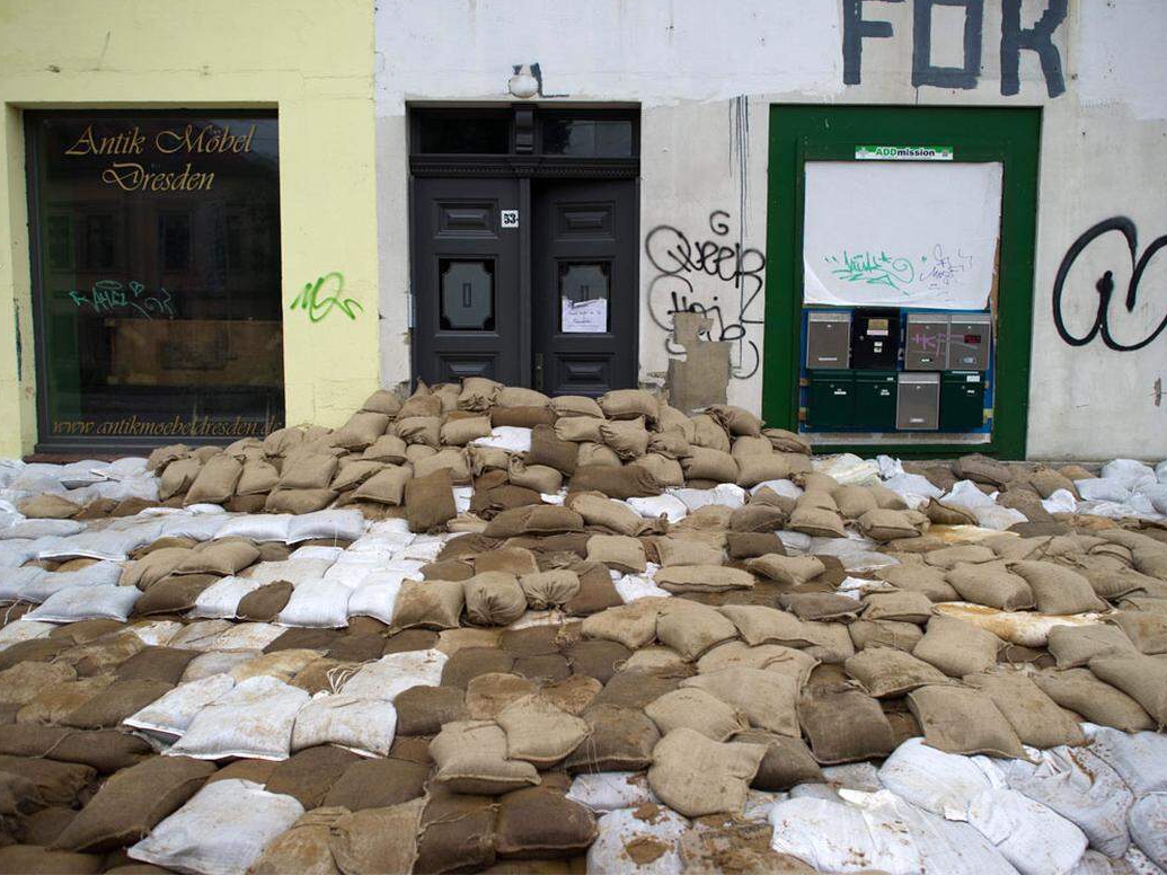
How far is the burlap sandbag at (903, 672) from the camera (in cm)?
329.9
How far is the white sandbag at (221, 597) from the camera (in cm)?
406.6
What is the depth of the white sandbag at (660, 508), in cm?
528.9
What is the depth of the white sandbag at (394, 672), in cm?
336.1
